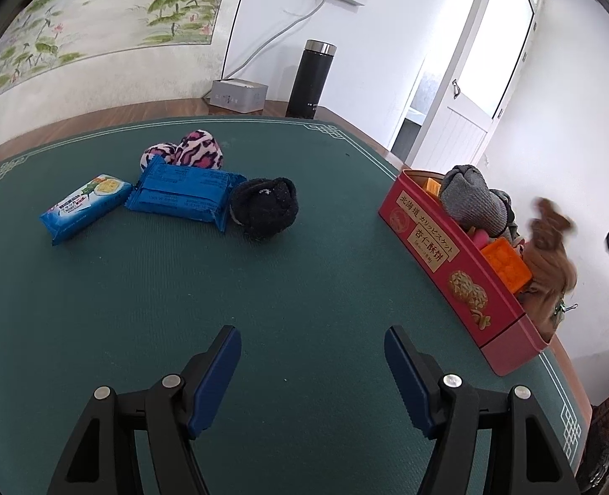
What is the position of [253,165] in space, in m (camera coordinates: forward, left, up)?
(0.313, 0.066, 0.104)

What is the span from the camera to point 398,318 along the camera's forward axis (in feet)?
0.64

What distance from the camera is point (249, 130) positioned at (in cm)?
40.3

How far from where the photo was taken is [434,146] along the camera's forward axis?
0.90 meters

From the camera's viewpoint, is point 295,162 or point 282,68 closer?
point 295,162

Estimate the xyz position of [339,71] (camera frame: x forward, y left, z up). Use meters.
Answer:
(0.637, -0.098, 0.531)

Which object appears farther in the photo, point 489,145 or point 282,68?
point 489,145

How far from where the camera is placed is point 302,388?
138 mm

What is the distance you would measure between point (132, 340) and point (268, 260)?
12.1 centimetres

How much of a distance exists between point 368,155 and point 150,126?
401mm

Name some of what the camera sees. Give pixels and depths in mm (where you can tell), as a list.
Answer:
- blurred tan cloth (548, 260)
- leopard sock (192, 151): 222 mm
- light blue packet (85, 206)
- red biscuit box (455, 260): 216 mm
- grey sock (472, 201): 200 mm
- black sock (265, 208): 196 mm

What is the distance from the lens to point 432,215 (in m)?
0.24

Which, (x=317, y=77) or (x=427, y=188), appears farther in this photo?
(x=317, y=77)

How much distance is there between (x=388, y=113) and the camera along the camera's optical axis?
82.0 centimetres

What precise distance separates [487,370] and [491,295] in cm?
7.1

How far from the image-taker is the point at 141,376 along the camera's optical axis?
115 millimetres

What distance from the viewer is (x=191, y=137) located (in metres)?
0.22
